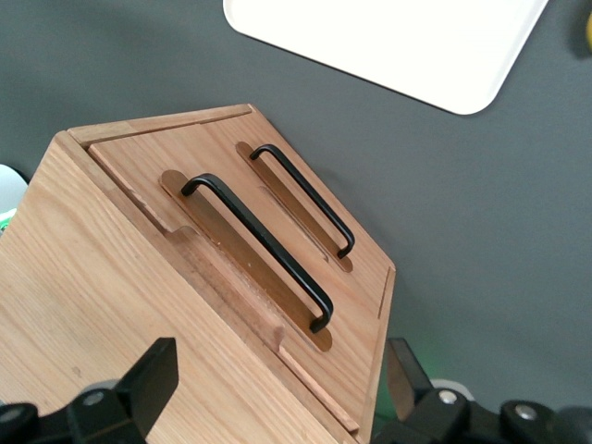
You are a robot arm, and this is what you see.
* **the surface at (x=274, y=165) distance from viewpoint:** 0.461 m.
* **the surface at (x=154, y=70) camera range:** 0.573 m.
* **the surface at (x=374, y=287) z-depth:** 0.469 m.
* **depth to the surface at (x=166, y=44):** 0.550 m.
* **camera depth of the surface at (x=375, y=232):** 0.560 m.
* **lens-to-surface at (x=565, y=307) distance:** 0.509 m.
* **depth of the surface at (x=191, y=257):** 0.274 m.
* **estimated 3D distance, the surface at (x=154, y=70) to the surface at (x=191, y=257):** 0.433 m.
